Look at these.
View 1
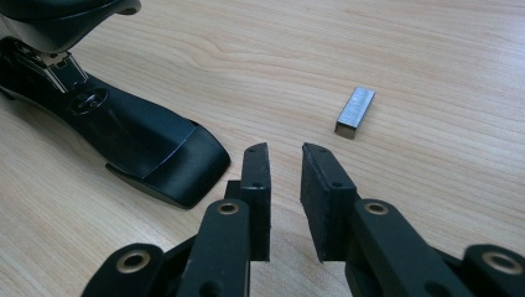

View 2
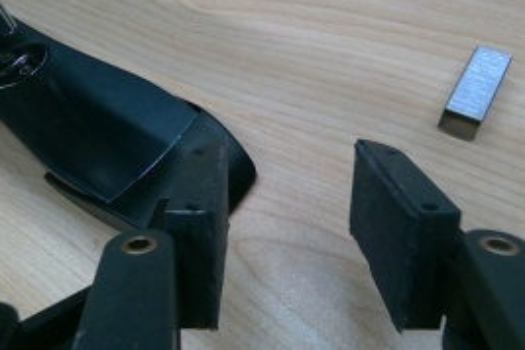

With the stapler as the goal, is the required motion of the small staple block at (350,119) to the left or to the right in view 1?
left
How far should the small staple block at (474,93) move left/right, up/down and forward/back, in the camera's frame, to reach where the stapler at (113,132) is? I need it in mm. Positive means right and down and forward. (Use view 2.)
(-122, +13, +1)
